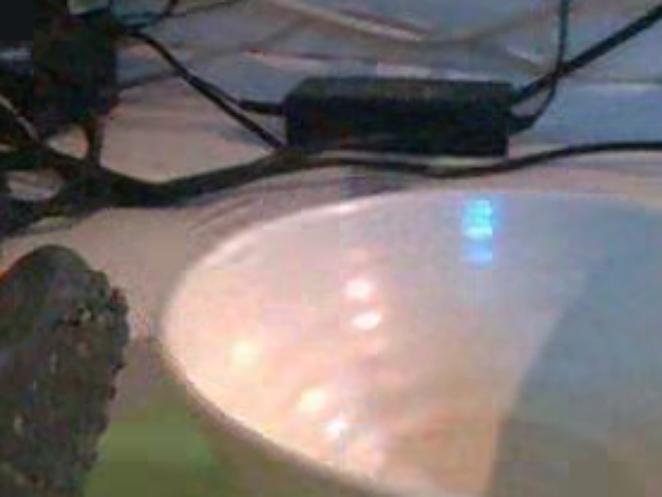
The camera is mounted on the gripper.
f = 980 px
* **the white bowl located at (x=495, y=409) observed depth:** 26.8 cm.
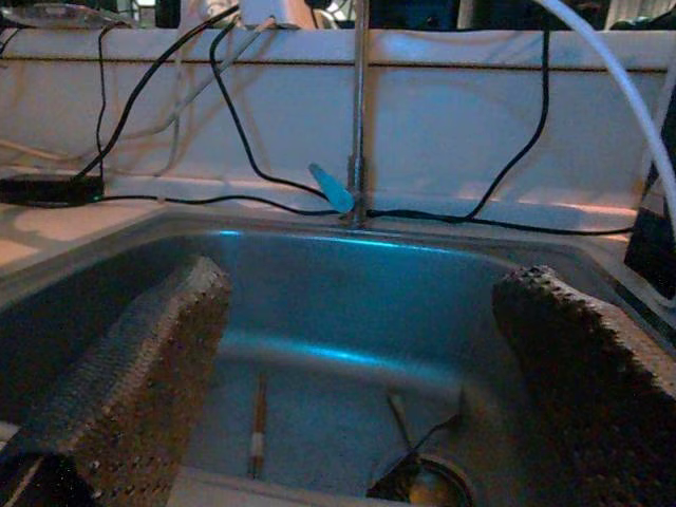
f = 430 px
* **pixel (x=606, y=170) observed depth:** 50.9 cm.
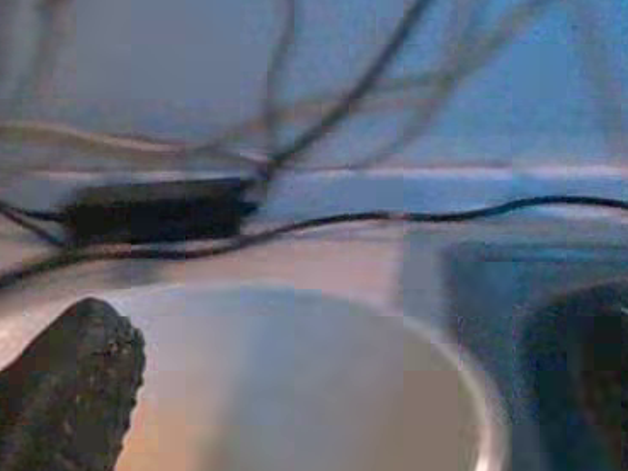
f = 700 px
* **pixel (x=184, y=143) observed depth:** 52.4 cm.
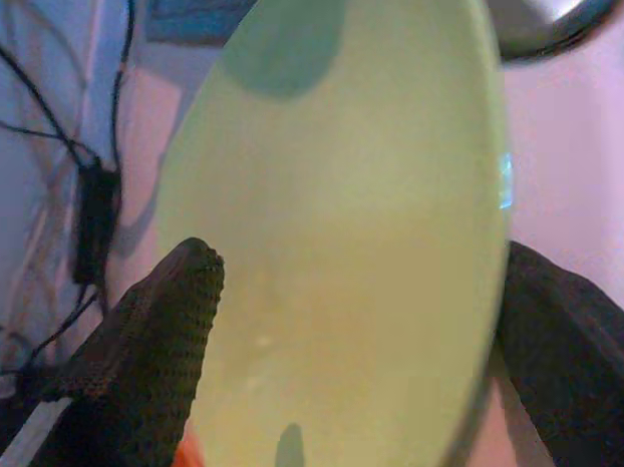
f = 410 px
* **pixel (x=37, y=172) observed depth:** 42.9 cm.
